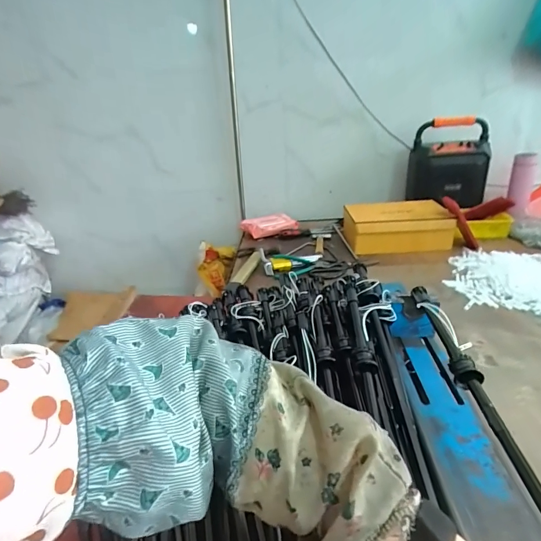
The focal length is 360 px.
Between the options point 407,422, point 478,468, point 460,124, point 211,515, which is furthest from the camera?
point 460,124

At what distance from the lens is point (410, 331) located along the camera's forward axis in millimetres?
553

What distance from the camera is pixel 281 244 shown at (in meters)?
1.165

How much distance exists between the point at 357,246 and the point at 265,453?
2.917 ft

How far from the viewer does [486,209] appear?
1.080 meters

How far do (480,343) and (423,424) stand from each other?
0.340m

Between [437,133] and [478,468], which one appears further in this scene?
[437,133]

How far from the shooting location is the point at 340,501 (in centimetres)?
20.3

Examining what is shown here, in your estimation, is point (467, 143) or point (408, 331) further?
point (467, 143)

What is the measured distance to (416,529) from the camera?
19.3 centimetres

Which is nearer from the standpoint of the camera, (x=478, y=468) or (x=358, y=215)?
(x=478, y=468)

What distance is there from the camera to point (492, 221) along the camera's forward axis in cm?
104.7

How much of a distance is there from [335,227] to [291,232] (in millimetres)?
148

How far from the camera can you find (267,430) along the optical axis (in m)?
0.218

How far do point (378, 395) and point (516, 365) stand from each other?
0.355m

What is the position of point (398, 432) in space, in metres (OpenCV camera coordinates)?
(0.139, 0.176, 0.396)

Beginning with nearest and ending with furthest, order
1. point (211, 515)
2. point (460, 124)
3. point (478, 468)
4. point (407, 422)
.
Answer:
point (211, 515) → point (478, 468) → point (407, 422) → point (460, 124)

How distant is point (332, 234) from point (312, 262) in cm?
25.8

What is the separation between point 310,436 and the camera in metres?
0.223

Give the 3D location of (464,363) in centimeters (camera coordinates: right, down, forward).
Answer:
(20.6, 9.9, 38.7)

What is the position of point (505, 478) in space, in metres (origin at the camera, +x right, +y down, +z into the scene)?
(0.221, 0.196, 0.342)

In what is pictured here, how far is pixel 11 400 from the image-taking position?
0.518 ft
